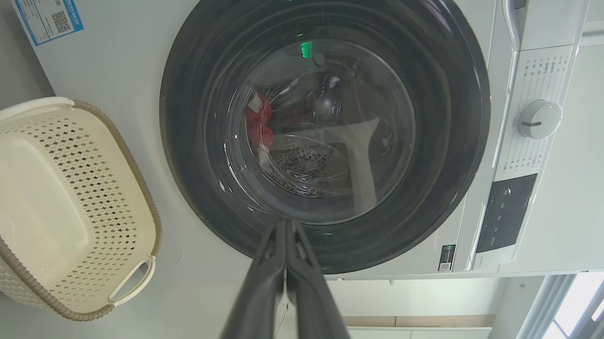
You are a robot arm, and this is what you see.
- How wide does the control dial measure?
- Approximately 4.9 cm
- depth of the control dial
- Approximately 31.9 cm
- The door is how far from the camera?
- Approximately 43.8 cm
